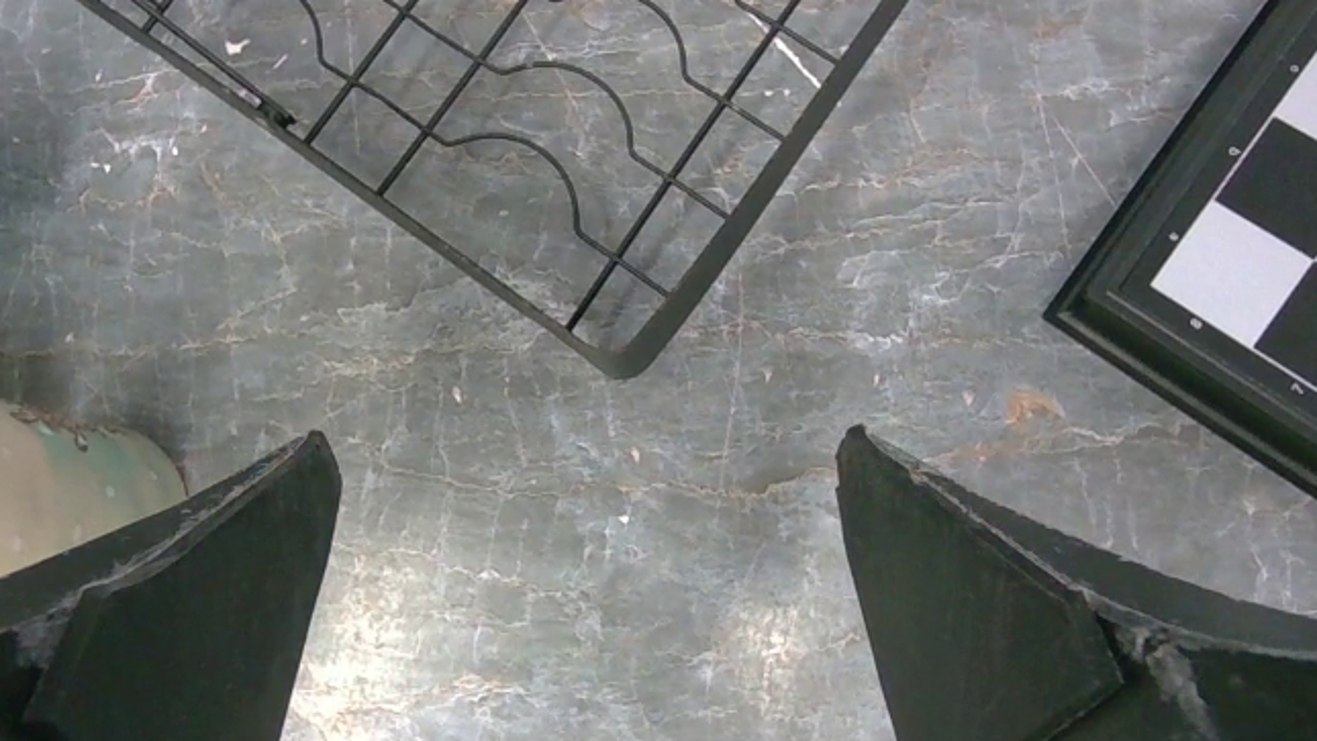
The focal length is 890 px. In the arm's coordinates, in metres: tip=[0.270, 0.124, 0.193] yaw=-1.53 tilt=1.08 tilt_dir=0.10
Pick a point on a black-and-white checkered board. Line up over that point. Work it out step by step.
Black-and-white checkered board: at (1305, 250)
Going straight down, the gripper lands at: (646, 492)
Offset right in the image ≈ 0.213 m
Offset up in the image ≈ 0.074 m
Image right, in the arm's axes = (cos(yaw), sin(yaw)) = (cos(-1.53), sin(-1.53)) = (0.041, -0.999)
Image up, in the arm's axes = (-sin(yaw), cos(yaw)) = (0.999, 0.041)
Move = offset right · image right + offset up · image up = 0.213 · (0.041, -0.999) + 0.074 · (0.999, 0.041) = (0.083, -0.210) m
Goal = tip + move = (0.270, 0.124) + (0.083, -0.210) = (0.353, -0.086) m
Length of the move = √(0.083² + (-0.210)²) = 0.226 m
Lined up before the move (within 0.02 m)? 0.226 ≥ 0.02, so no
